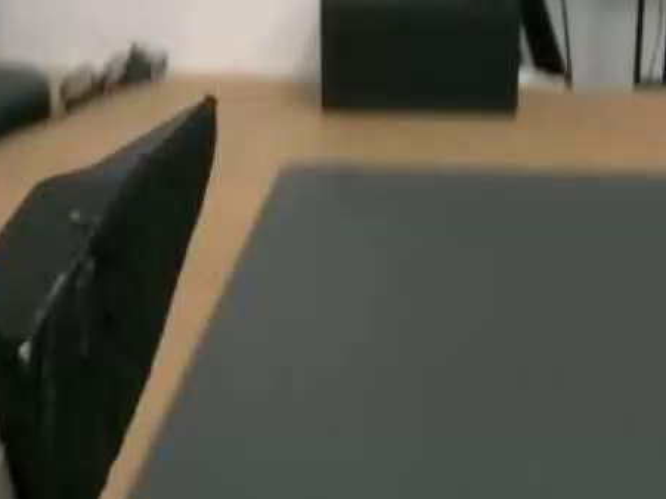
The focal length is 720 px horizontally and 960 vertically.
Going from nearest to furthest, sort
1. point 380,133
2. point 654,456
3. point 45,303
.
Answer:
1. point 45,303
2. point 654,456
3. point 380,133

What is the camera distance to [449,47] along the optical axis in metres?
0.69

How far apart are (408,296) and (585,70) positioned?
2.81 meters

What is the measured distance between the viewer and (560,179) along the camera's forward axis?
57.0 cm

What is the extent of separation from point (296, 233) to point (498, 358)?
0.18 meters

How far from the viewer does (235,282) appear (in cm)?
45.5

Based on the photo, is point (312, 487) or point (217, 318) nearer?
point (312, 487)

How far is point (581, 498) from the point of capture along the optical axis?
297 millimetres

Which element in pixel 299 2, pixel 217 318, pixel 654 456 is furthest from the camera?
pixel 299 2

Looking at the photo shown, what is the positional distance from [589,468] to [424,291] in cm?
14.9

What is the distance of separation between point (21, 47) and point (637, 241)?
730 mm

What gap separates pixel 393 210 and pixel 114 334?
443mm

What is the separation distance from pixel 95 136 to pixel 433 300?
0.39m

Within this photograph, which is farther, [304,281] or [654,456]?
[304,281]

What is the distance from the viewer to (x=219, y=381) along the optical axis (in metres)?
0.38

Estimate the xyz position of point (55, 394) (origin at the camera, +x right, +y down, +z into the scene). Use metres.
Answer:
(-0.030, 0.012, 0.084)

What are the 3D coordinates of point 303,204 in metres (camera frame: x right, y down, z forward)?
(-0.020, -0.026, 0.544)

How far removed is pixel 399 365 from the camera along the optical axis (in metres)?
0.38

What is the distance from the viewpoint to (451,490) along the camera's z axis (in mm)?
306

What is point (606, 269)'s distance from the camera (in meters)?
0.45

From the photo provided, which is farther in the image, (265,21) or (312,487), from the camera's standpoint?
(265,21)

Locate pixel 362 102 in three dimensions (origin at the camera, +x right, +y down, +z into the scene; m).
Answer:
(0.031, -0.112, 0.720)

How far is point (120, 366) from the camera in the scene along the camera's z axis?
0.10 metres
